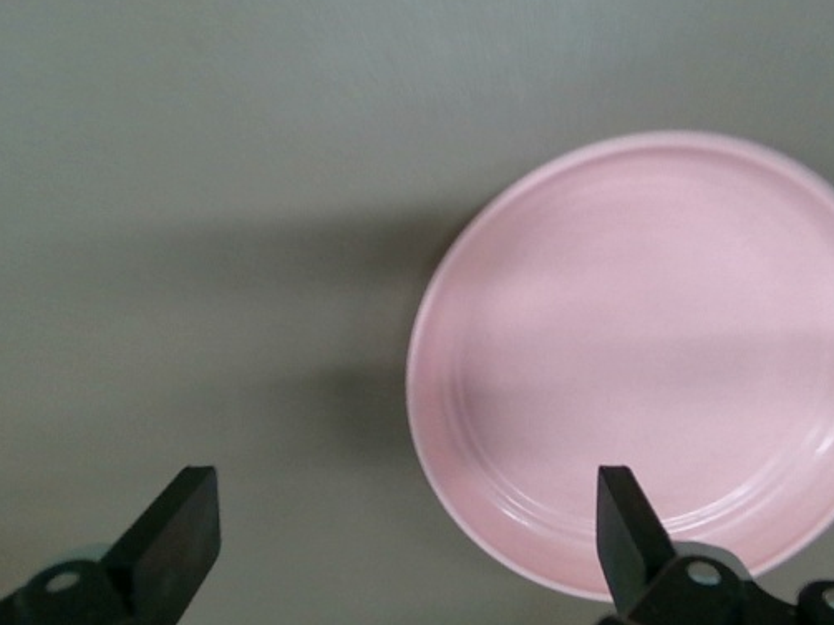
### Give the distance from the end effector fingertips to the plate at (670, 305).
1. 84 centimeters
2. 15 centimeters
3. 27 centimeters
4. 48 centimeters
2

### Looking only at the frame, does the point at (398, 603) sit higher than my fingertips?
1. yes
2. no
2

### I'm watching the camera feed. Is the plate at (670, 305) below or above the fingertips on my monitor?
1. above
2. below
1

